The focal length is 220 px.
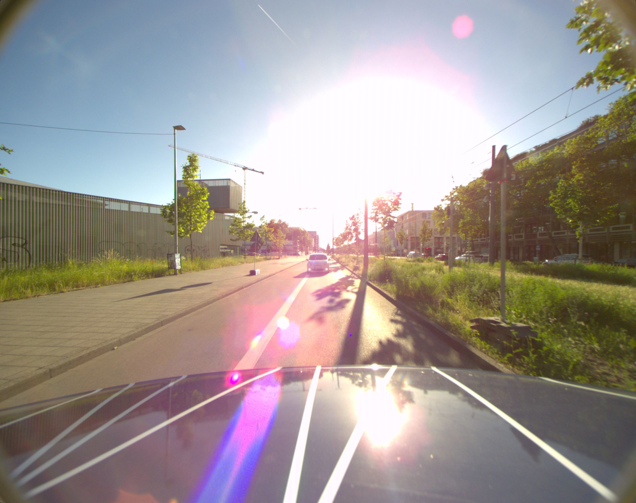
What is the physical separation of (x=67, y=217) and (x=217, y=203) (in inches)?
890

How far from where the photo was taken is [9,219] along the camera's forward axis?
40.7 feet

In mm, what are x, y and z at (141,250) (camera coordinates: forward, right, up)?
(20639, -16379, 299)

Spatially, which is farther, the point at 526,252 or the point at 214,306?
the point at 526,252

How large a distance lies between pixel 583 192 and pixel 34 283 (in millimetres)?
25233

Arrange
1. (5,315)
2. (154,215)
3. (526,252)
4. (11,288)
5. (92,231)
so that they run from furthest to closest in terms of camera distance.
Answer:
1. (526,252)
2. (154,215)
3. (92,231)
4. (11,288)
5. (5,315)

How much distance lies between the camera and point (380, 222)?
1301 cm

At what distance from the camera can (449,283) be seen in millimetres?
7157

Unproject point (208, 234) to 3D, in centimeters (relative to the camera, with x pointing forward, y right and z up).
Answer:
(3082, -1528, 271)

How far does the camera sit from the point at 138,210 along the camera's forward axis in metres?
20.2

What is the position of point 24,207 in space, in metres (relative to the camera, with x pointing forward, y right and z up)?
(13.03, -17.16, 2.68)

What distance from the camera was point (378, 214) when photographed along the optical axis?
1263cm

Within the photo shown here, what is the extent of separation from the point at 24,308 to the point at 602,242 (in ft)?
175

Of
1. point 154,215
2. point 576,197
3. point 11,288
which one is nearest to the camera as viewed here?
point 11,288

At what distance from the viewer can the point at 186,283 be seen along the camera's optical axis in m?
10.8

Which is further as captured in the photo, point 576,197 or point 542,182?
point 542,182

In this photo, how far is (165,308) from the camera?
21.4ft

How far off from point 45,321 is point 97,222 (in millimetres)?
16140

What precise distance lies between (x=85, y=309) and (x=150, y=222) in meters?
18.6

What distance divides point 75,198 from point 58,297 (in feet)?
41.0

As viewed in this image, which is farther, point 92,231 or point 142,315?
point 92,231

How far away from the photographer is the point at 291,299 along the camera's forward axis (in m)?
8.13

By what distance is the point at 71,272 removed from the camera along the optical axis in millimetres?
9779
